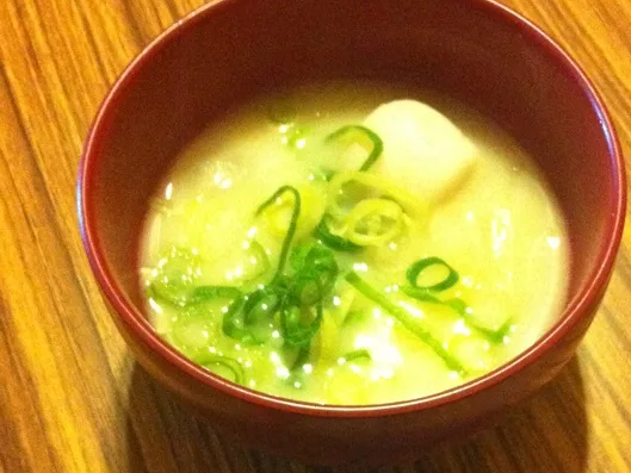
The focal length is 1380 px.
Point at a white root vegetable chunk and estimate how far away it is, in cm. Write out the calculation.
Position in the image: (421, 149)
Edges: (376, 109), (459, 185)
Size in pixels = sqrt((459 - 376)^2 + (185 - 109)^2) = 113 px
Real size: about 2.6 cm
Depth = focal length * real size / size in pixels = 1380 * 2.6 / 113 = 31.8 cm
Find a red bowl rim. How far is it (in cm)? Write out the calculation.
Position in the image: (387, 408)
Edges: (81, 212), (625, 198)
Size in pixels = sqrt((625 - 81)^2 + (212 - 198)^2) = 544 px
Real size: about 10.4 cm
Depth = focal length * real size / size in pixels = 1380 * 10.4 / 544 = 26.4 cm
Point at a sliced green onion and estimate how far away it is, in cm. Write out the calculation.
Position in the image: (406, 321)
Edges: (348, 273), (465, 372)
Size in pixels = sqrt((465 - 348)^2 + (372 - 273)^2) = 153 px
Real size: about 3.3 cm
Depth = focal length * real size / size in pixels = 1380 * 3.3 / 153 = 29.8 cm
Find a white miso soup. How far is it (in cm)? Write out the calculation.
Position in the image: (352, 246)
Edges: (144, 249), (567, 246)
Size in pixels = sqrt((567 - 144)^2 + (249 - 246)^2) = 423 px
Real size: about 9.5 cm
Depth = focal length * real size / size in pixels = 1380 * 9.5 / 423 = 31.0 cm
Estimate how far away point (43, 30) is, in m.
0.36
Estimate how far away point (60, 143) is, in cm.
34.4
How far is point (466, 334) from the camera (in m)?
0.30
